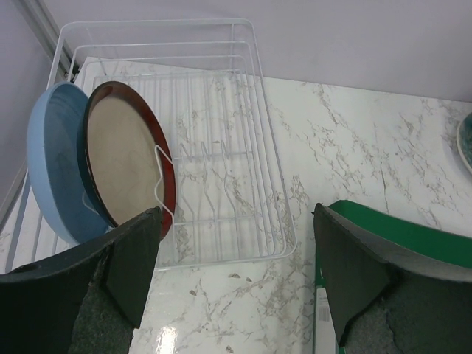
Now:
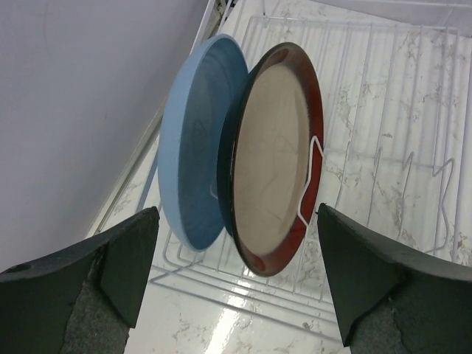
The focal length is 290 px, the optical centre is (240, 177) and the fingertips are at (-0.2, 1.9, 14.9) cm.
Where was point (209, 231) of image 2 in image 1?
[95, 233]
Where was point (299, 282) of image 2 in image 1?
[178, 261]
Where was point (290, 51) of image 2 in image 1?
[115, 85]
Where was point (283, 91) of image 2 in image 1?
[123, 117]
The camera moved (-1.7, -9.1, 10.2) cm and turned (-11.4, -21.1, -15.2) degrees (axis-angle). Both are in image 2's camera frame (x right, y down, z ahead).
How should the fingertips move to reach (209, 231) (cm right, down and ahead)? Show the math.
Match in image 1: (95, 233)
Lens distortion: small
Without the rotation = (95, 233) rotated by (11.4, 21.1, 15.2) degrees = (211, 150)
Shift in y = 150 - 231 = -81 px
Pixels from centre = 150 - 177 = -27 px
Depth = (focal length × move down - pixels from centre × move ahead) / shift = (290 × (-9.1) - (-27) × 10.2) / (-81) = (-2639 - (-275.4)) / (-81) = -2363.6 / (-81) = 29.2 cm
Right of the camera = (x - centre x) × depth / focal length = (209 - 240) × 29.2 / 290 = -3.1 cm
Down from the camera = (y - centre y) × depth / focal length = (231 - 177) × 29.2 / 290 = 5.4 cm
Offset = (right, down, depth) - fingertips = (-3.1, 5.4, 29.2) - (-0.2, 1.9, 14.9) = (-2.9, 3.5, 14.3) cm
Would the fingertips close on that exact spot? no
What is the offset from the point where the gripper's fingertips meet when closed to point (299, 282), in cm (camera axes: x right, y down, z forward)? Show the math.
Match in image 1: (178, 261)
Lens distortion: small
Without the rotation = (178, 261) rotated by (11.4, 21.1, 15.2) degrees = (274, 196)
Shift in y = 196 - 282 = -86 px
Pixels from centre = 196 - 177 = 19 px
Depth = (focal length × move down - pixels from centre × move ahead) / shift = (290 × (-9.1) - 19 × 10.2) / (-86) = (-2639 - 193.8) / (-86) = -2832.8 / (-86) = 32.9 cm
Right of the camera = (x - centre x) × depth / focal length = (299 - 240) × 32.9 / 290 = 6.7 cm
Down from the camera = (y - centre y) × depth / focal length = (282 - 177) × 32.9 / 290 = 11.9 cm
Offset = (right, down, depth) - fingertips = (6.7, 11.9, 32.9) - (-0.2, 1.9, 14.9) = (6.9, 10.0, 18.0) cm
Would the fingertips close on that exact spot? no
